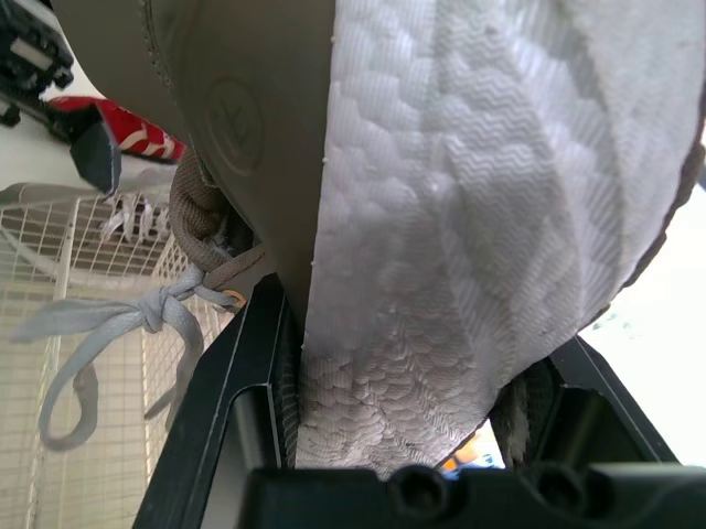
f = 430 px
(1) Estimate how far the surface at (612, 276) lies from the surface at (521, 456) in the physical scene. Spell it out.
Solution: three centimetres
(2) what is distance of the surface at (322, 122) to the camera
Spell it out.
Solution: six centimetres
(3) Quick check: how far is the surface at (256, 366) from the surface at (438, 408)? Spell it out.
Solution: three centimetres
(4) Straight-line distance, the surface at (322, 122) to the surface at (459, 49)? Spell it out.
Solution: two centimetres
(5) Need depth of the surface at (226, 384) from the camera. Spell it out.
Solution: six centimetres
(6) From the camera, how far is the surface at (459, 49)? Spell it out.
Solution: six centimetres
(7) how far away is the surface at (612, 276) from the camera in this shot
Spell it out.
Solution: six centimetres
